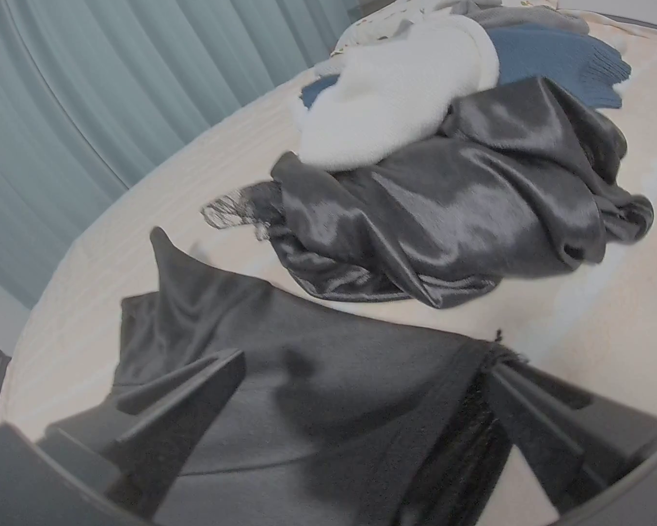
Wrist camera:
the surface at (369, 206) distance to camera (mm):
127
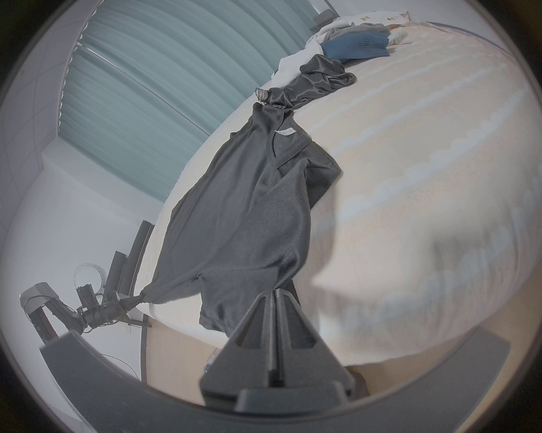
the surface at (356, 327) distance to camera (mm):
72
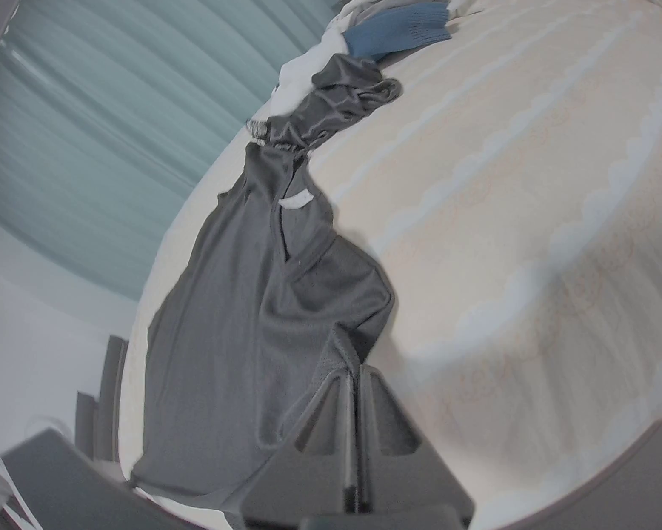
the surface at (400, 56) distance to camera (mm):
256
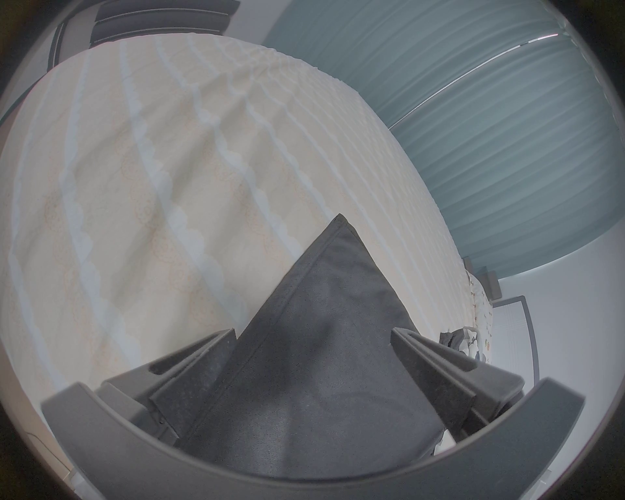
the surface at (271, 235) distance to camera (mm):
151
